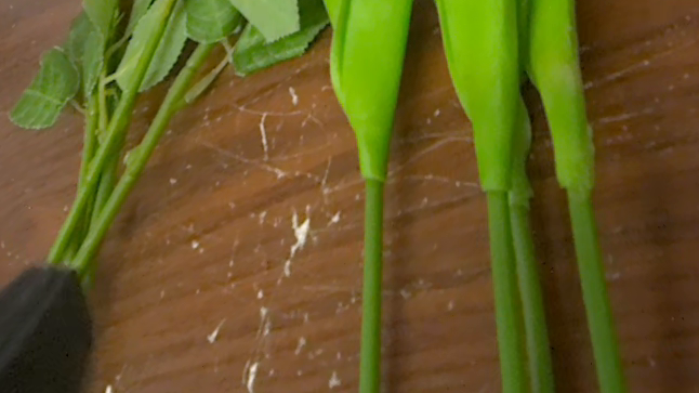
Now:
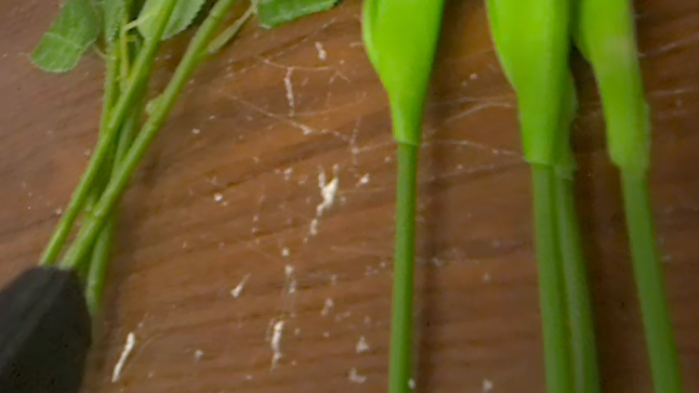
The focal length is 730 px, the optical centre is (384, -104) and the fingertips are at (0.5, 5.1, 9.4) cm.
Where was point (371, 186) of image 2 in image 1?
[341, 224]
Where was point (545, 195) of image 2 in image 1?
[500, 220]
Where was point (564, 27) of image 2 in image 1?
[514, 59]
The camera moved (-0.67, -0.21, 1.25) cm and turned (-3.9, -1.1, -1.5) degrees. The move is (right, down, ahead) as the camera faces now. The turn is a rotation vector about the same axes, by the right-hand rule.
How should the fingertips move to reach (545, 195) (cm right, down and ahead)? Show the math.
Same point in image 1: (500, 220)
Lens distortion: small
Without the rotation = (500, 220) rotated by (3.9, 1.1, 1.5) degrees = (503, 166)
Disparity in x = 503 - 545 = -42 px
Pixels from centre = 503 - 384 = 119 px
Depth = (focal length · move right - pixels from centre · move ahead) / disparity = (730 · (-0.67) - 119 · 1.25) / (-42) = (-489.1 - 148.75) / (-42) = -637.85 / (-42) = 15.2 cm
Right of the camera ≈ 3.3 cm
Down from the camera ≈ 5.8 cm
Offset = (right, down, depth) - fingertips = (3.3, 5.8, 15.2) - (0.5, 5.1, 9.4) = (2.8, 0.7, 5.8) cm
Between the fingers? no
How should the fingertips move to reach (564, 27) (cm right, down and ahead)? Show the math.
Same point in image 1: (514, 59)
Lens distortion: small
Without the rotation = (514, 59) rotated by (3.9, 1.1, 1.5) degrees = (523, 11)
Disparity in x = 523 - 564 = -41 px
Pixels from centre = 523 - 384 = 139 px
Depth = (focal length · move right - pixels from centre · move ahead) / disparity = (730 · (-0.67) - 139 · 1.25) / (-41) = (-489.1 - 173.75) / (-41) = -662.85 / (-41) = 16.2 cm
Right of the camera ≈ 4.0 cm
Down from the camera ≈ 2.7 cm
Offset = (right, down, depth) - fingertips = (4.0, 2.7, 16.2) - (0.5, 5.1, 9.4) = (3.5, -2.4, 6.8) cm
Between the fingers? no
